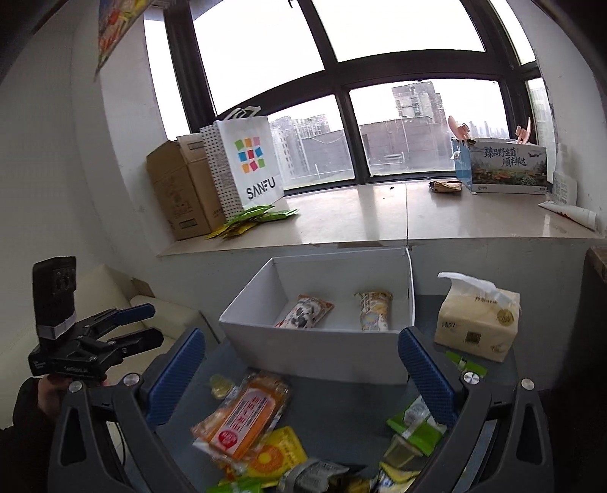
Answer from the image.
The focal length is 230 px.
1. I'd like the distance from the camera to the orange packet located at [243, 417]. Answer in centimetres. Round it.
26 centimetres.
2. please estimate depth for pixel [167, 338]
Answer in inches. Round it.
38 inches.
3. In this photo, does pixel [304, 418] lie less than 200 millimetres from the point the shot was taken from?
No.
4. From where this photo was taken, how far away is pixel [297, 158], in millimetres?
1000 millimetres.
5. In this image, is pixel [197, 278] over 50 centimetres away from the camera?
Yes.
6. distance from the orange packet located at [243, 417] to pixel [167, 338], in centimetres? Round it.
90 centimetres.
